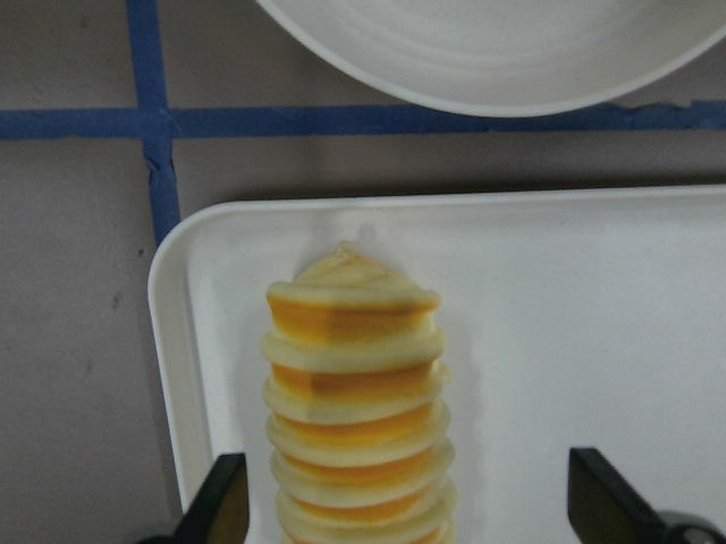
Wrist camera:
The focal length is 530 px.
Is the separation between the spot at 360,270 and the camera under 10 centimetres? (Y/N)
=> N
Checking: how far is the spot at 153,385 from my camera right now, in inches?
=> 8.3 inches
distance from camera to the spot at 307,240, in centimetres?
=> 19.2 centimetres
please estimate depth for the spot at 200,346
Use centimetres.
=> 20.2 centimetres
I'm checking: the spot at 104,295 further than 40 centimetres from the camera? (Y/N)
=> N
